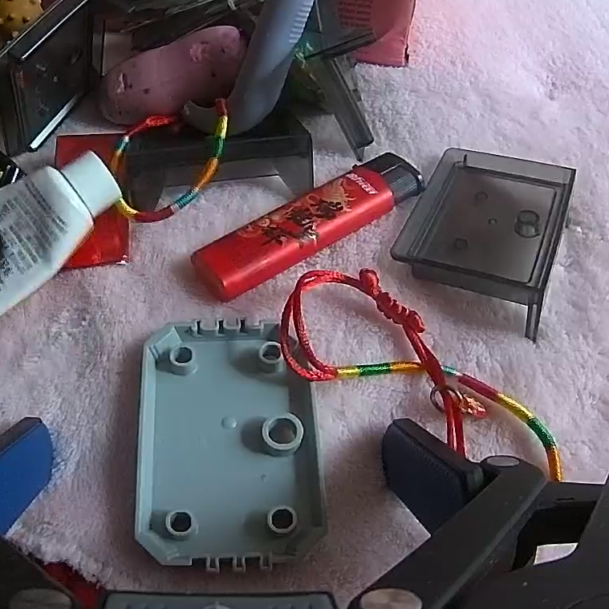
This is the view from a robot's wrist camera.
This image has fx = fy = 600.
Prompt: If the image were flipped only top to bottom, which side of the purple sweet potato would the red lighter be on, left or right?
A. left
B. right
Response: B.

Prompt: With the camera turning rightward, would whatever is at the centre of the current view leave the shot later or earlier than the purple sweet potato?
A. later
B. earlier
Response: A.

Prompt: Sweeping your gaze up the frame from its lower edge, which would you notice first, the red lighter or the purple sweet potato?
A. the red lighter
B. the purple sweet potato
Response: A.

